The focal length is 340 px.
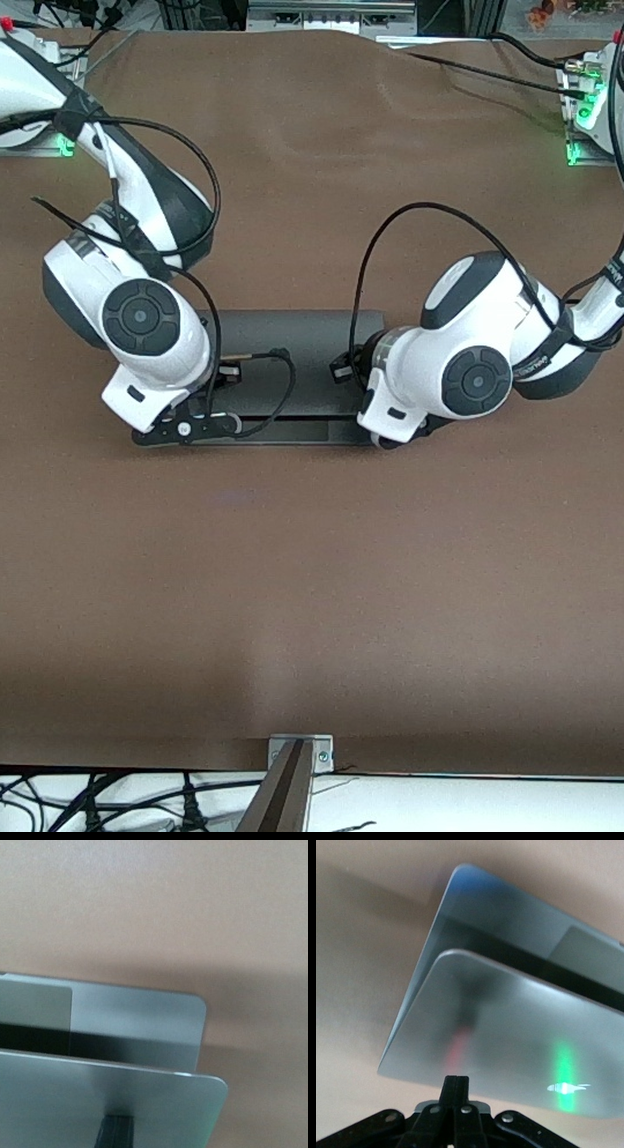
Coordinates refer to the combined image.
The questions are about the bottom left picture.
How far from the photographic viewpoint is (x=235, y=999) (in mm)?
219

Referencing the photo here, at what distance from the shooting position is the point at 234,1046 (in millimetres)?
226

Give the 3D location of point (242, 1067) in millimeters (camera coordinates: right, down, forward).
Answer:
(61, 51, 230)

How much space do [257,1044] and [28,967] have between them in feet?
0.520

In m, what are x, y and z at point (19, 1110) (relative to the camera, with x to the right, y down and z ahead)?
(-0.064, 0.056, 0.154)

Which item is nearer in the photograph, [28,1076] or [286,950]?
[28,1076]

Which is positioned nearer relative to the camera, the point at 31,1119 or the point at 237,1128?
the point at 31,1119

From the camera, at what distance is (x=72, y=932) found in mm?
205

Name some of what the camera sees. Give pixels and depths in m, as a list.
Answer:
- lid (36, 1102): 0.152 m

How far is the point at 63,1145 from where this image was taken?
0.538 ft

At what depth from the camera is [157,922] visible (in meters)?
0.206

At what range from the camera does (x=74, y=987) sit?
20.6 cm

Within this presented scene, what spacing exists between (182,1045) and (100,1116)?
79mm

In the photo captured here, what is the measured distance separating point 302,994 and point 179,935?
3.49 inches

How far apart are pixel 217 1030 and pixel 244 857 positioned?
0.347 ft

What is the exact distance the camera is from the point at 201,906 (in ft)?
0.671

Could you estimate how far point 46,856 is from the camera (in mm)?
195

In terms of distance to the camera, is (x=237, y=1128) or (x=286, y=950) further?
(x=237, y=1128)
